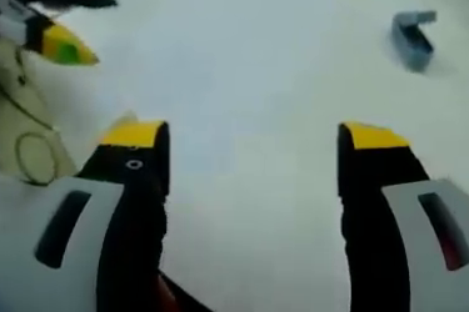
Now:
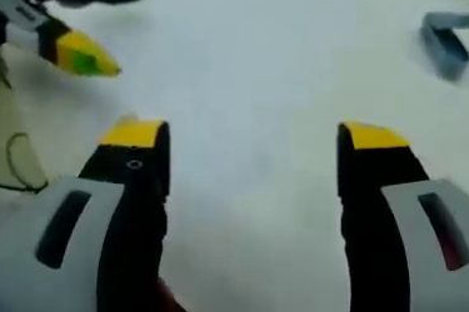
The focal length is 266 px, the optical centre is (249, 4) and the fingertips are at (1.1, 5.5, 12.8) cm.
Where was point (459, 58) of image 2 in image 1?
[424, 51]
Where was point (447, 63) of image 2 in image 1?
[414, 56]
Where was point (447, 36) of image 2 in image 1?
[414, 33]
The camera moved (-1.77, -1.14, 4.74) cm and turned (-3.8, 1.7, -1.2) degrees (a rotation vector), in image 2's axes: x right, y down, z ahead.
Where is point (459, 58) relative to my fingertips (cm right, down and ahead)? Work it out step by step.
In image 1: (424, 51)
Lens distortion: too large to triangulate
Estimated depth ~ 17.1 cm
Right of the camera ~ 17.8 cm
Down from the camera ~ 4.5 cm
Offset = (right, down, depth) - fingertips = (17.8, 4.5, 17.1) - (1.1, 5.5, 12.8) = (16.7, -1.0, 4.3) cm
Would the fingertips close on that exact spot? no
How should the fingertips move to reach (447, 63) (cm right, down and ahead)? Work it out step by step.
In image 1: (414, 56)
Lens distortion: too large to triangulate
Estimated depth ~ 17.7 cm
Right of the camera ~ 16.8 cm
Down from the camera ~ 5.0 cm
Offset = (right, down, depth) - fingertips = (16.8, 5.0, 17.7) - (1.1, 5.5, 12.8) = (15.7, -0.5, 4.9) cm
Would the fingertips close on that exact spot? no
